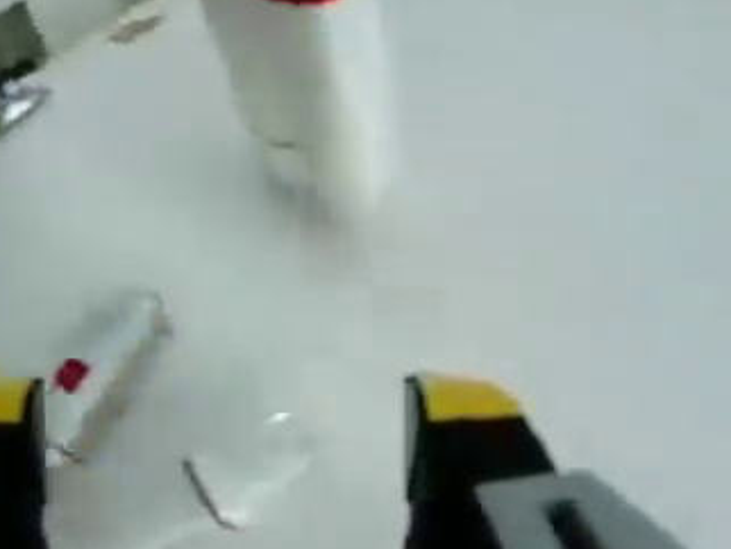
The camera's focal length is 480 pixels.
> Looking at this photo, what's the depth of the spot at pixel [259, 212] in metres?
Depth: 0.258 meters.
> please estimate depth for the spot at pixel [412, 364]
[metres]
Close to 0.194 meters.
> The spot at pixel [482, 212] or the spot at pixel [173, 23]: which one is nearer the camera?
That's the spot at pixel [482, 212].
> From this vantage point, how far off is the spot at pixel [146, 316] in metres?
It's 0.195 meters away.
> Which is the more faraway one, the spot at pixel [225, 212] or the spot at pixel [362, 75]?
The spot at pixel [225, 212] is deeper.
